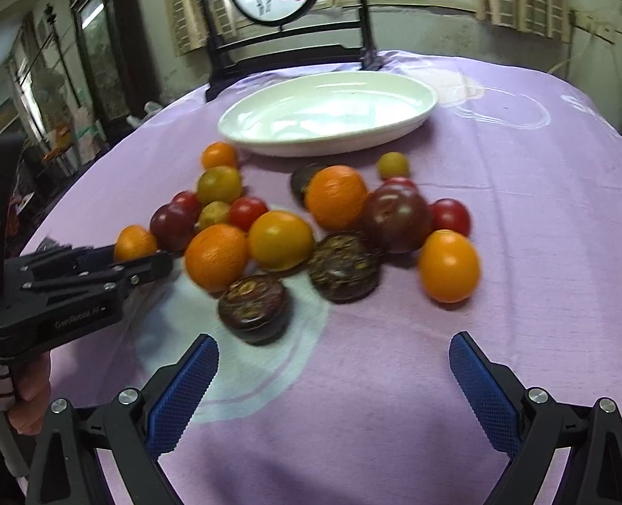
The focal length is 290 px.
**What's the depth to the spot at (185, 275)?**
About 7.8 in.

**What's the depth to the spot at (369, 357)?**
About 5.3 in.

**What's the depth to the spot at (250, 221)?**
About 7.7 in.

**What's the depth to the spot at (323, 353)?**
About 5.5 in.

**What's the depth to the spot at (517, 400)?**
About 2.3 in.

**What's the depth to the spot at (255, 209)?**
About 7.8 in.

